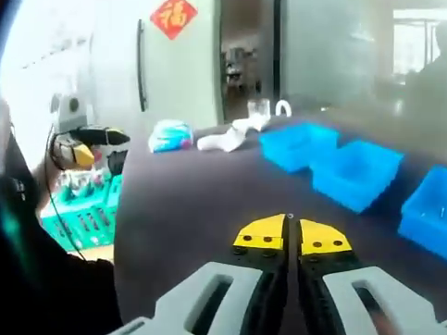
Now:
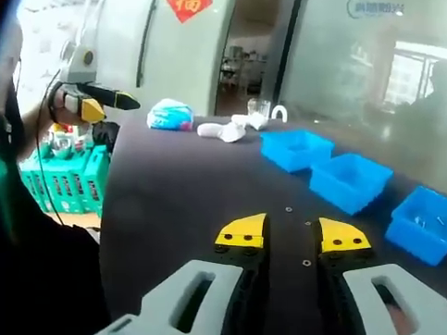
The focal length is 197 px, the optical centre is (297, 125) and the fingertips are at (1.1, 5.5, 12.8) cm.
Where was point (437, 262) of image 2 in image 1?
out of view
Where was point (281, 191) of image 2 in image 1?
[285, 194]
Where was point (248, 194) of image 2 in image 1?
[252, 202]
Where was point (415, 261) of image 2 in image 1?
[432, 257]
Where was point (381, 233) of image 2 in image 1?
[393, 230]
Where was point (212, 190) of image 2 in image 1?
[213, 205]
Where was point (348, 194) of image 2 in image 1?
[354, 190]
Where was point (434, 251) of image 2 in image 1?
out of view
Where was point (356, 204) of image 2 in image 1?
[364, 199]
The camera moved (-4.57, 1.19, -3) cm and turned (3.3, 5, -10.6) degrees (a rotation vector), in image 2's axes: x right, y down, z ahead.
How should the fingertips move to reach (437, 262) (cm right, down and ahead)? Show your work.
In image 1: out of view, so can't triangulate
Depth by eye ≈ 17.9 cm
Right of the camera ≈ 20.5 cm
Down from the camera ≈ 20.2 cm
From the fingertips = (right, down, depth) - fingertips = (20.5, 20.2, 17.9) - (1.1, 5.5, 12.8) = (19.4, 14.7, 5.1) cm
Between the fingers? no
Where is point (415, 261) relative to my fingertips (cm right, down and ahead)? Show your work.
In image 1: (432, 257)
Lens distortion: too large to triangulate
Depth by eye ≈ 19.9 cm
Right of the camera ≈ 17.6 cm
Down from the camera ≈ 20.2 cm
From the fingertips = (right, down, depth) - fingertips = (17.6, 20.2, 19.9) - (1.1, 5.5, 12.8) = (16.5, 14.7, 7.1) cm
Between the fingers? no
